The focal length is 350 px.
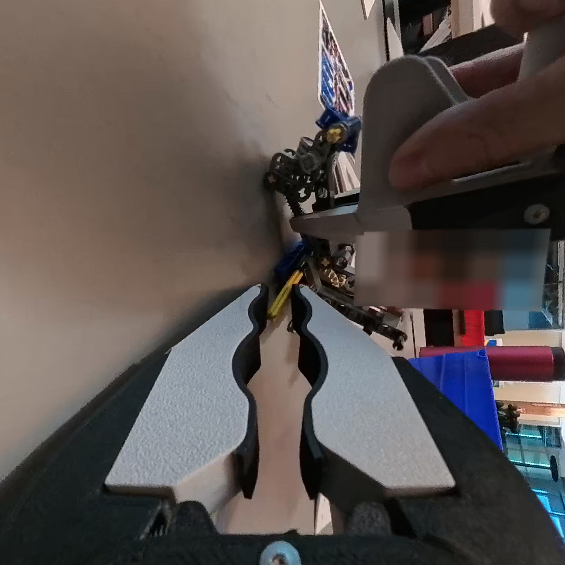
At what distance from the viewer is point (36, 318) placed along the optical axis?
76mm

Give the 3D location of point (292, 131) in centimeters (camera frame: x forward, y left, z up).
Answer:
(20.9, -0.6, 8.3)

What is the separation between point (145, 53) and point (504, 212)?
0.117 metres

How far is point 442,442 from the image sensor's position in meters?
0.068

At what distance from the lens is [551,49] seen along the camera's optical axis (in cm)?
11.0

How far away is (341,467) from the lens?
0.064m

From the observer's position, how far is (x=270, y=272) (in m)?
0.172

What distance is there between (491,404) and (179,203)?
359 mm

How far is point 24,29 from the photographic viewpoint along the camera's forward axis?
83 mm

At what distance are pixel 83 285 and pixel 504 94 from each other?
4.77 inches

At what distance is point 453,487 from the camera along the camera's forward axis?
0.060 m

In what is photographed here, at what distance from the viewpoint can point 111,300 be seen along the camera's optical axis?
93 millimetres

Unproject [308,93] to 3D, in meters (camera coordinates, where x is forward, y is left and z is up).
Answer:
(0.238, -0.017, 0.117)

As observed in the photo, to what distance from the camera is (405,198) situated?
127 mm

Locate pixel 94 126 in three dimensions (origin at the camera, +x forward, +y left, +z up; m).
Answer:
(0.096, 0.049, 0.039)
